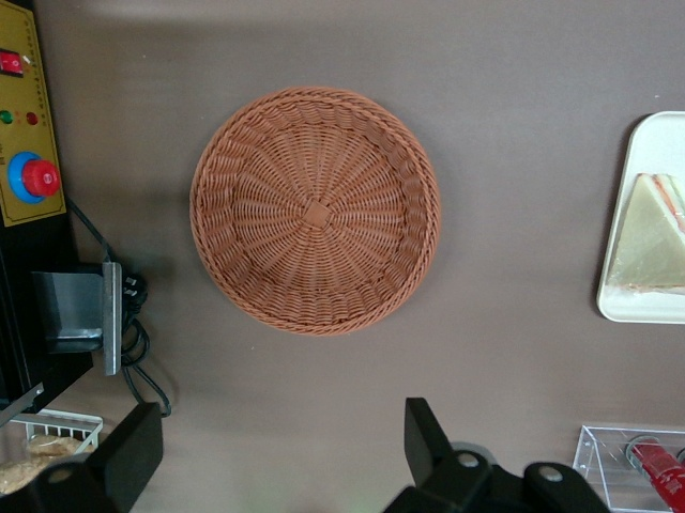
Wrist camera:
### What's the range from the camera to the spot at (458,179), in centimetres? Roughly is fine.
52

### Depth to the spot at (545,275), please. (in centimetres) Roughly is fine.
55

### What distance separates the spot at (384,300) from the spot at (526,309), in centimetres? Roughly is fine.
20

### Give me the depth of the spot at (526,309). (in centimetres) Roughly is fine.
56

### Estimate depth: the spot at (16,327). (in centimetres) Roughly is fine.
46

### Tell me the distance from the viewpoint to the spot at (384,300). (in centimetres) Roughly is fine.
51

### Give the depth of the spot at (305,432) relative to the camera. (in centimetres) Roughly is fine.
64

### Range to the spot at (243,260), in centimetres? Roughly is fine.
54

